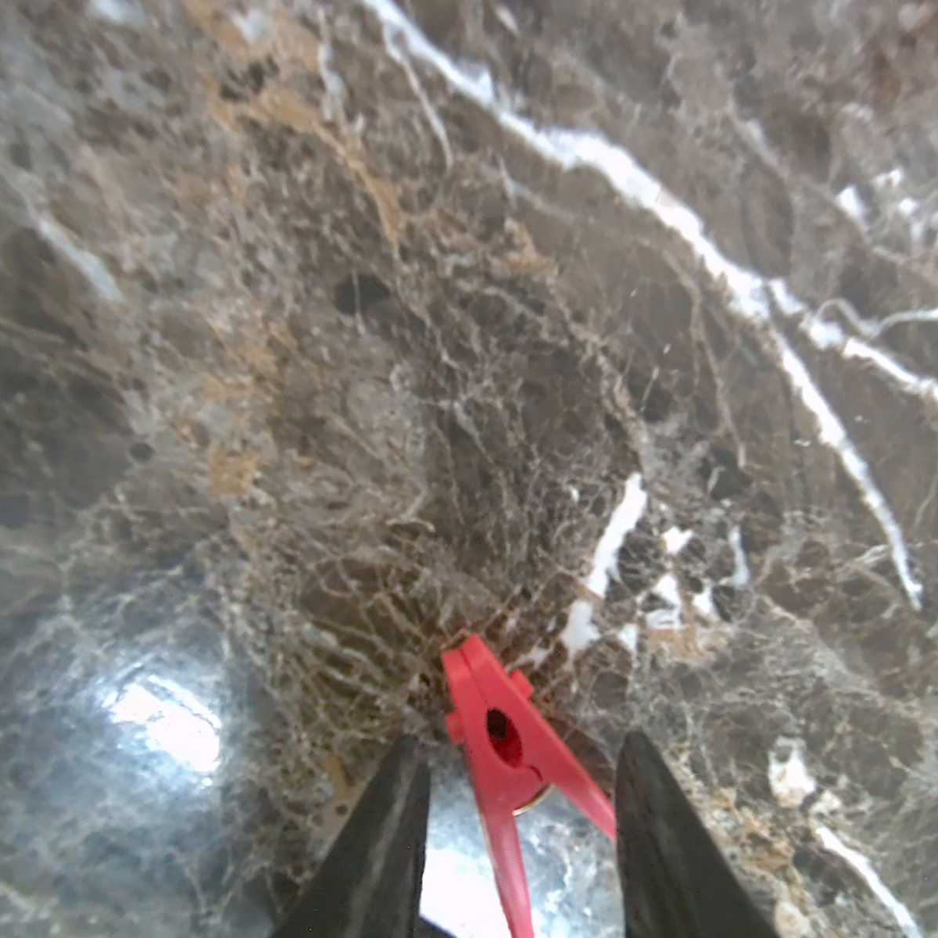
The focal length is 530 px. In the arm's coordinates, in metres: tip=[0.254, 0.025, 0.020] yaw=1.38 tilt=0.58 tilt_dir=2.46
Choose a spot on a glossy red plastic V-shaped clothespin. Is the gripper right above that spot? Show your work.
Glossy red plastic V-shaped clothespin: at (506, 746)
Going straight down, the gripper lands at: (512, 751)
Gap right in the image ≈ 0.000 m
Gap up in the image ≈ 0.000 m
Image right, in the arm's axes = (cos(yaw), sin(yaw)) = (cos(1.38), sin(1.38)) = (0.190, 0.982)
Image up, in the arm's axes = (-sin(yaw), cos(yaw)) = (-0.982, 0.190)
Move = gap right × image right + gap up × image up = 0.000 × (0.190, 0.982) + 0.000 × (-0.982, 0.190) = (0.000, 0.000) m
Target = tip + move = (0.254, 0.025) + (0.000, 0.000) = (0.254, 0.025) m
Length of the move = √(0.000² + 0.000²) = 0.000 m
Lined up (within 0.02 m)? 0.000 < 0.02, so yes
